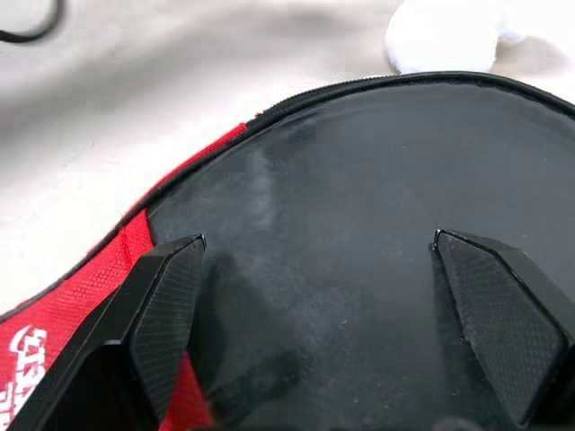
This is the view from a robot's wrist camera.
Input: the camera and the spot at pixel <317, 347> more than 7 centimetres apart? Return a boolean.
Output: true
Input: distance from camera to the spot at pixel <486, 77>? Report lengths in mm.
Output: approx. 135 millimetres
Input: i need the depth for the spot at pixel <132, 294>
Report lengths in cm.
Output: approx. 6.7 centimetres
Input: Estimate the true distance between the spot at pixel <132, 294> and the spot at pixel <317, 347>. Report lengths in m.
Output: approx. 0.051 metres
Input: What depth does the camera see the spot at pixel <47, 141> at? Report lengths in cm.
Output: approx. 17.5 centimetres
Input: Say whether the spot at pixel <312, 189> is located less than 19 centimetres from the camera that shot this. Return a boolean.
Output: true
